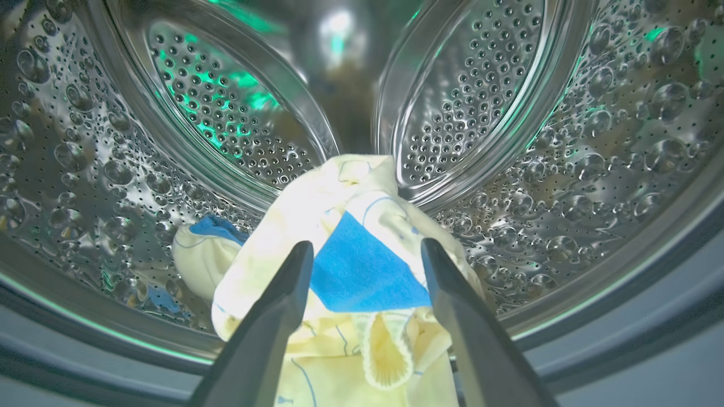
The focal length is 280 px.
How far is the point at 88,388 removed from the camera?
13.3 cm
